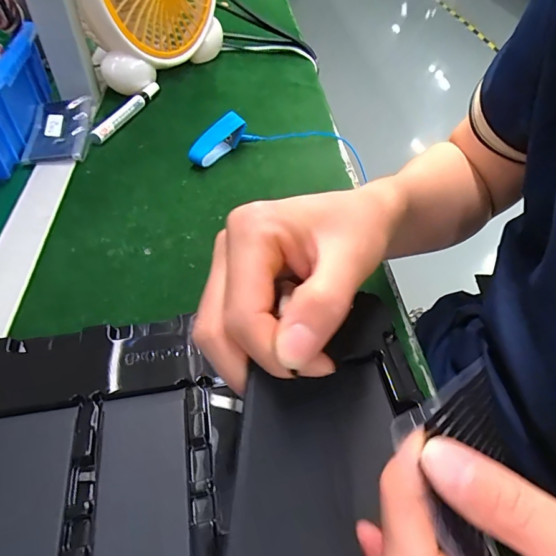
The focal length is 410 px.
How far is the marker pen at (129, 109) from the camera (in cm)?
49.6
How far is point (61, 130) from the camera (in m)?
0.447
